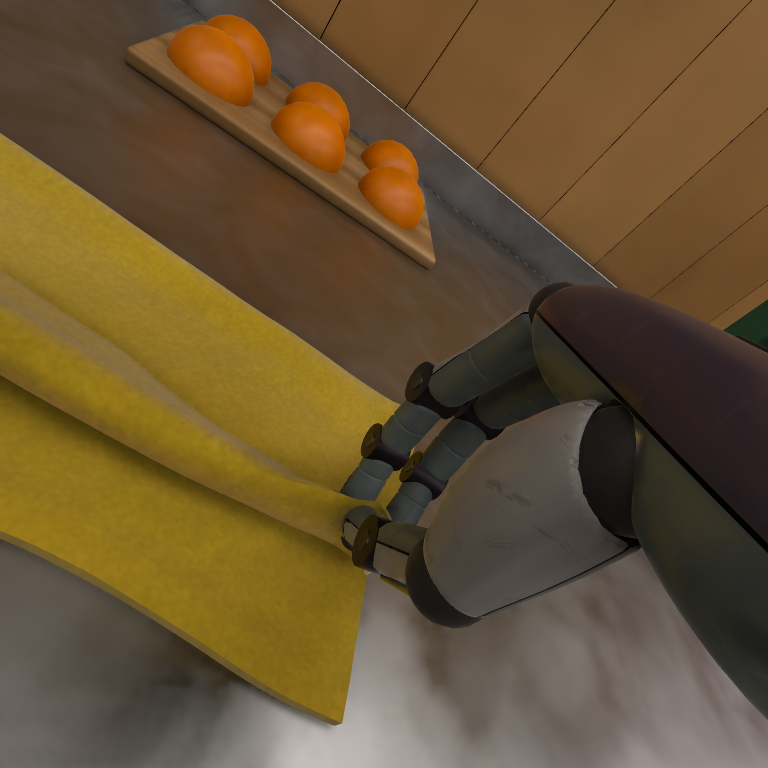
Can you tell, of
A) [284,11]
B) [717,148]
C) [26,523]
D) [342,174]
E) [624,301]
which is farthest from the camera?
[717,148]

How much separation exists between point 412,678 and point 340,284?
0.837 ft

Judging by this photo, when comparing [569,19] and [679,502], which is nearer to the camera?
[679,502]

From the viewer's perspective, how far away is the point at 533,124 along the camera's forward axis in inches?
25.54

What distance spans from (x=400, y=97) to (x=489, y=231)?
22.4 cm

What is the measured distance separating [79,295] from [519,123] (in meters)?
0.627

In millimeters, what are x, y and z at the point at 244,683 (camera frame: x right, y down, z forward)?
(-44, 94, 153)

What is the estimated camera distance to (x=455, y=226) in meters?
0.658

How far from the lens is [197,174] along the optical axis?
1.086 ft

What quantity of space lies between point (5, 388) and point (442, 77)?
2.061ft

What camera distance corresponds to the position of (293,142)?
1.386 ft

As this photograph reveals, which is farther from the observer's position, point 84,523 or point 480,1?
point 480,1

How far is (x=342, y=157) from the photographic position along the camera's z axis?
1.486 feet

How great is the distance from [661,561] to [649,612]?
12.95 inches

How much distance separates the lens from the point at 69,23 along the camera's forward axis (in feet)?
1.166

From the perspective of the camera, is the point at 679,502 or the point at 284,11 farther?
the point at 284,11

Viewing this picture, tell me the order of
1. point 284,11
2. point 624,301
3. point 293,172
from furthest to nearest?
1. point 284,11
2. point 293,172
3. point 624,301

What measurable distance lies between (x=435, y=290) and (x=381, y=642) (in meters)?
0.337

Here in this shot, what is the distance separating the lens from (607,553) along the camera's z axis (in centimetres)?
8.1

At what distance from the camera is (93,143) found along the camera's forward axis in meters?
0.282

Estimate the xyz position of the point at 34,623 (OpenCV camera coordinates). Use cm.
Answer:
(-9.5, 6.5, 13.1)

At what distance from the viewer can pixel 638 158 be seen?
67.8cm

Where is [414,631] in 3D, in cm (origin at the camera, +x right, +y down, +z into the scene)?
(1.3, 10.4, 20.4)
